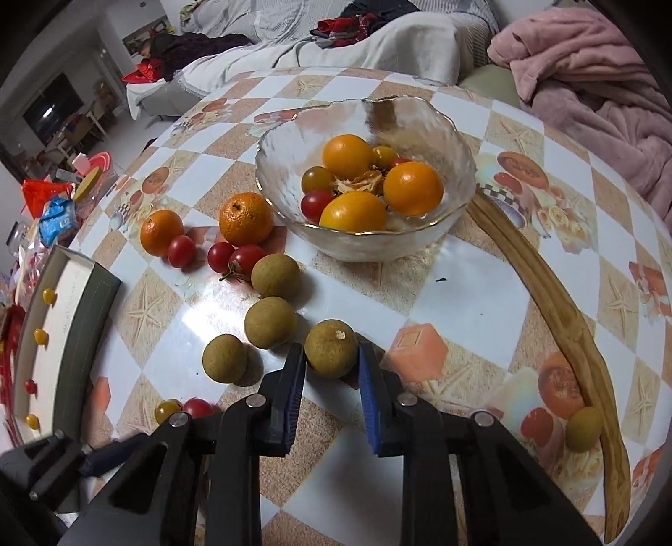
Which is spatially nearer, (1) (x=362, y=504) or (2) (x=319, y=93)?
(1) (x=362, y=504)

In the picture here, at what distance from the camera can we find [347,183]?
151mm

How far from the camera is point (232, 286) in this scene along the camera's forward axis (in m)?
0.159

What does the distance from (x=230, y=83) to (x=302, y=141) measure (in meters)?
0.360

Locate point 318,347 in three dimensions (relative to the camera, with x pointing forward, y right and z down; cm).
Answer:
(11.2, -0.5, 2.7)

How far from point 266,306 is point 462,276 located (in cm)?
11.1

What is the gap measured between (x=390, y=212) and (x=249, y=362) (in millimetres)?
118

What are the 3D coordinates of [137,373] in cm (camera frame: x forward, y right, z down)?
(14.4, -14.1, 6.4)

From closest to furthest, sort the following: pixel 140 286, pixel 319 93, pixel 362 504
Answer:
pixel 362 504 < pixel 140 286 < pixel 319 93

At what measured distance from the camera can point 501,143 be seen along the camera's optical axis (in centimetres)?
17.4

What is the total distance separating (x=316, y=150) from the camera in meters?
0.170

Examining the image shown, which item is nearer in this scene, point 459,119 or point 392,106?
point 392,106

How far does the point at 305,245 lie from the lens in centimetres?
16.2

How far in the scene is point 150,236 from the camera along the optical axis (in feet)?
0.520

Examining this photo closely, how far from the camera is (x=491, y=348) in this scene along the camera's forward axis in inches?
4.60

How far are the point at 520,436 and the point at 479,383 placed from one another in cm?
4.3

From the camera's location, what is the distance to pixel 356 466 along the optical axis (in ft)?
0.345

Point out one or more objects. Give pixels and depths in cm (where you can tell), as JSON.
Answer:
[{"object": "brown longan", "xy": [332, 347], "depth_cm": 11.0}, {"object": "glass bowl", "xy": [273, 168]}, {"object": "wooden hoop", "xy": [558, 319]}]
